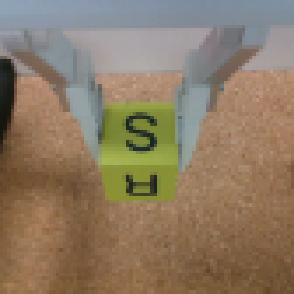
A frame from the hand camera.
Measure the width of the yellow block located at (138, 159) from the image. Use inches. 1.3 inches wide.
